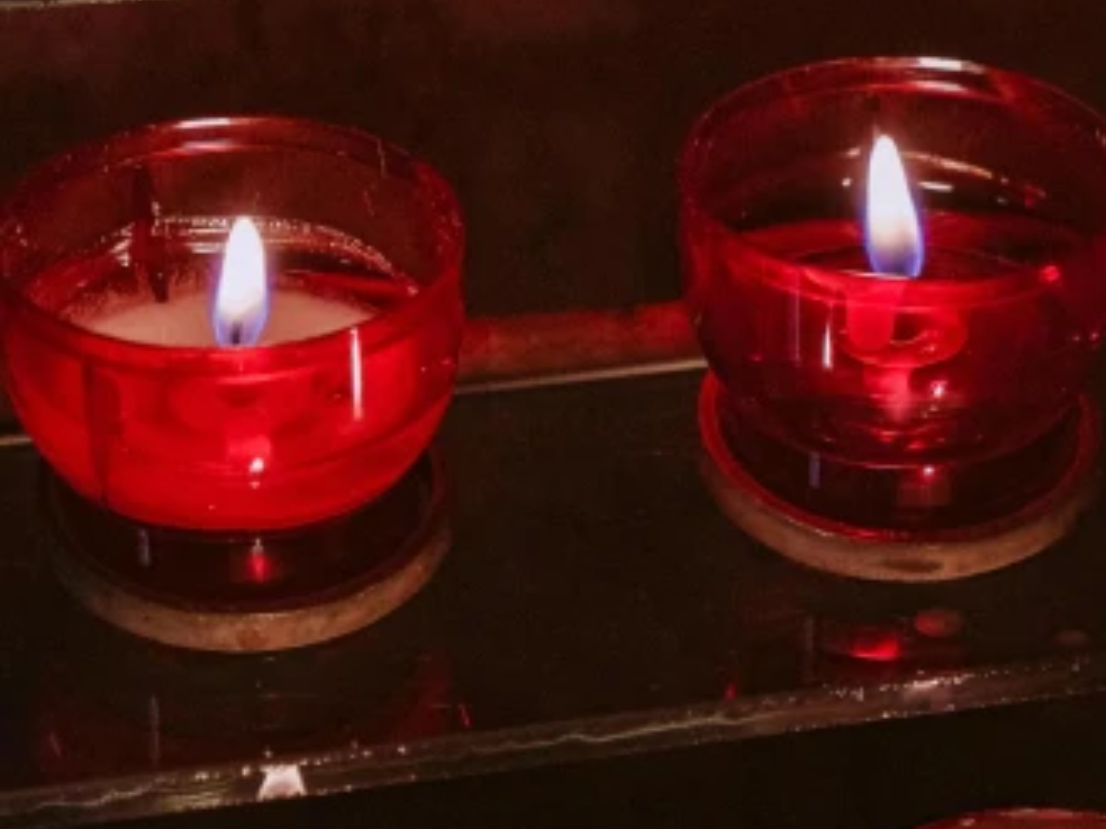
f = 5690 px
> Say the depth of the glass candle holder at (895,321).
0.750m.
